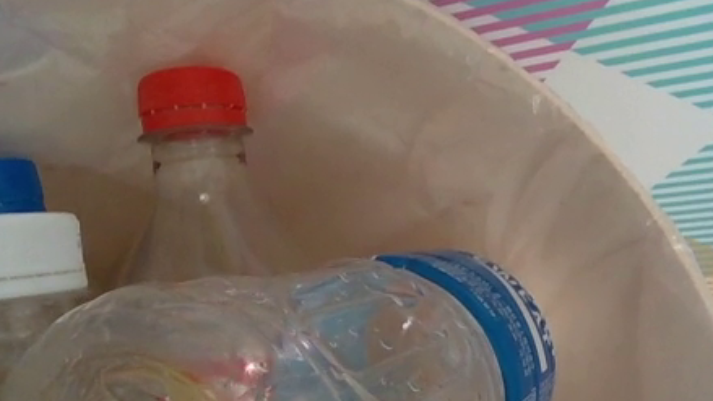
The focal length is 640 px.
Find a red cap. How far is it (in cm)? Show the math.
Position in the image: (177, 98)
Endpoints: (138, 101), (243, 95)
Size in pixels = √((243 − 138)² + (101 − 95)²) = 105 px
True size ≈ 2.9 cm
Distance from the camera = focal length × true size / size in pixels = 640 × 2.9 / 105 = 17.7 cm
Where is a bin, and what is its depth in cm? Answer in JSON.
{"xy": [405, 135], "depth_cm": 20.2}
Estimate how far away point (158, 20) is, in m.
0.166
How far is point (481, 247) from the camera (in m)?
0.217
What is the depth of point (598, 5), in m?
0.246
